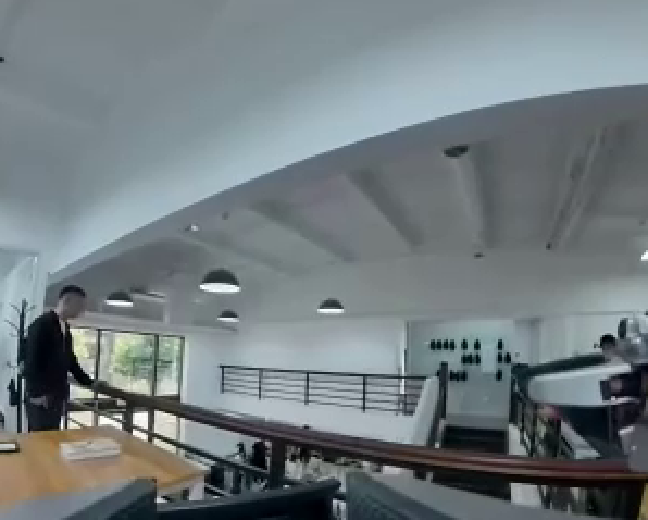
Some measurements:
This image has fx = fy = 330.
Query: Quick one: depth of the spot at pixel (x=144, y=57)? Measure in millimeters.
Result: 2365 mm.
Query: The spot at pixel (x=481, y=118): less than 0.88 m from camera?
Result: no
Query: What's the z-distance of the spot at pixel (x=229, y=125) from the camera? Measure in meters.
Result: The camera is 1.843 m from the spot at pixel (x=229, y=125).
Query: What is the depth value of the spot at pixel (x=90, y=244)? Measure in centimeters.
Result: Around 249.7 cm.
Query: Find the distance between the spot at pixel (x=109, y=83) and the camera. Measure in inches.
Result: The depth is 98.8 in.
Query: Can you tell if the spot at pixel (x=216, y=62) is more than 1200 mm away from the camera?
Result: yes
